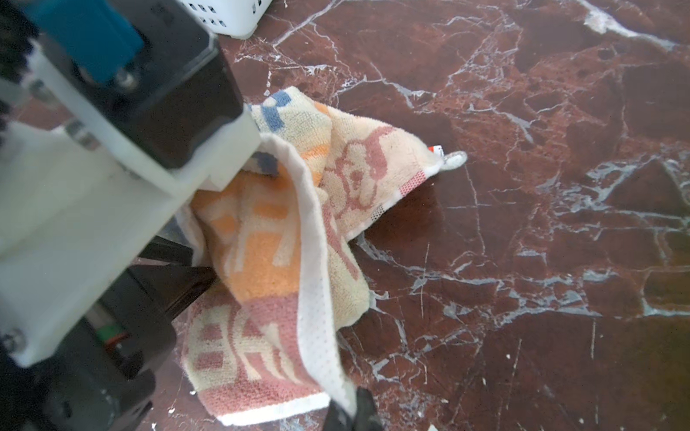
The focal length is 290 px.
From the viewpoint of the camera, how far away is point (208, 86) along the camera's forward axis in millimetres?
84

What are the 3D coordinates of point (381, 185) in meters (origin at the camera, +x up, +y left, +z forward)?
(0.016, -0.022, 0.182)

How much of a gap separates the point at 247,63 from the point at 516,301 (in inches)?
11.26

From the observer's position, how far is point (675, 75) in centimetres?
21.3

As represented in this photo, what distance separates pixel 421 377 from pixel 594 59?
256mm

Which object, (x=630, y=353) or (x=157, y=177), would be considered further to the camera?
(x=630, y=353)

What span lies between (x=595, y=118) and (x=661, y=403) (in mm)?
167

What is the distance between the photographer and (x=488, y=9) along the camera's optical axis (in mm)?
267

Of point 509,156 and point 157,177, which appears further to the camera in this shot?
point 509,156

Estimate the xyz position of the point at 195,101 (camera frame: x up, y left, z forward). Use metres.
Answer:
(0.029, 0.041, 0.083)

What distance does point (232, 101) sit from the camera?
0.294ft

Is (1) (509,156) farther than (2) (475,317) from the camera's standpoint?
Yes

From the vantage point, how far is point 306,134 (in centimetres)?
17.7

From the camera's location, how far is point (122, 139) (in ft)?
0.25

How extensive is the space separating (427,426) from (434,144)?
170 millimetres

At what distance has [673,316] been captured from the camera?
0.502ft

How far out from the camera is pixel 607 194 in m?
0.18

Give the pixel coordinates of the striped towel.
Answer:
[258, 265]
